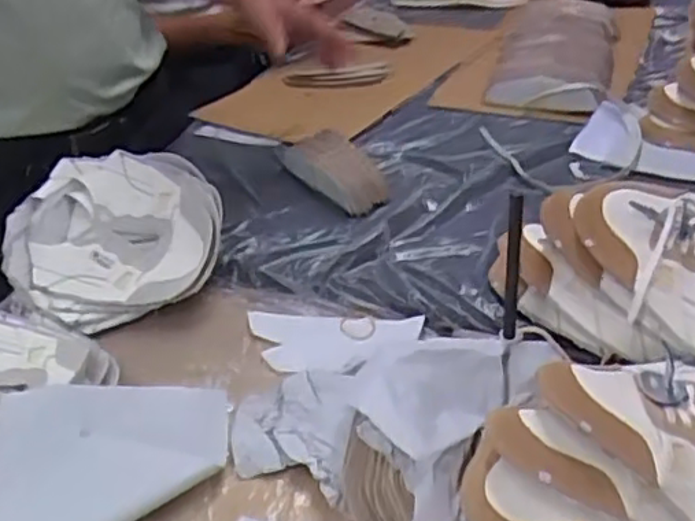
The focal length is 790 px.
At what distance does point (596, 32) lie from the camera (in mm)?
1349

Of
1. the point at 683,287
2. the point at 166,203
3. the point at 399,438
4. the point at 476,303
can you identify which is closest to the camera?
the point at 399,438

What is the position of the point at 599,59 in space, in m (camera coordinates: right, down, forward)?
(0.409, -0.325, 1.275)

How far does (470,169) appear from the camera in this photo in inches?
40.62

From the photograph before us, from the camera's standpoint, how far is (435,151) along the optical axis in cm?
107.9

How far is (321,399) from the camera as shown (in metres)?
0.698

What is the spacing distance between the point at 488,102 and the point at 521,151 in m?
0.161

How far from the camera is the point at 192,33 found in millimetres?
1356

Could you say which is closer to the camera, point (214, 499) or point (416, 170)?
point (214, 499)

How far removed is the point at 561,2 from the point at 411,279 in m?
0.859

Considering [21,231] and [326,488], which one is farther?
[21,231]

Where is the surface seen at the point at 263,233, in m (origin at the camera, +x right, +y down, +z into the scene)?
(-0.100, -0.032, 0.935)

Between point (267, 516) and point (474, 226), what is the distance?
1.409ft

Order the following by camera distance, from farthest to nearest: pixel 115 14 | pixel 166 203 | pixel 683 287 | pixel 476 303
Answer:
1. pixel 115 14
2. pixel 166 203
3. pixel 476 303
4. pixel 683 287

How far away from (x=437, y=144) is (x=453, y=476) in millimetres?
599

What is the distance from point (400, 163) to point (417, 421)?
0.519 m

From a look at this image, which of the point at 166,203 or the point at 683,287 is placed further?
the point at 166,203

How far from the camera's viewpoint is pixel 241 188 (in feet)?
3.347

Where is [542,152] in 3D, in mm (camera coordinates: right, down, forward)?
(259, -143, 1049)

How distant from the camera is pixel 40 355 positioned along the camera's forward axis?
817 millimetres

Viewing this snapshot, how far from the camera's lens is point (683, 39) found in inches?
53.55

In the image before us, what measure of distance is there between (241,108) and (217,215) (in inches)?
20.14

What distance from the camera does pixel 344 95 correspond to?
1355 millimetres
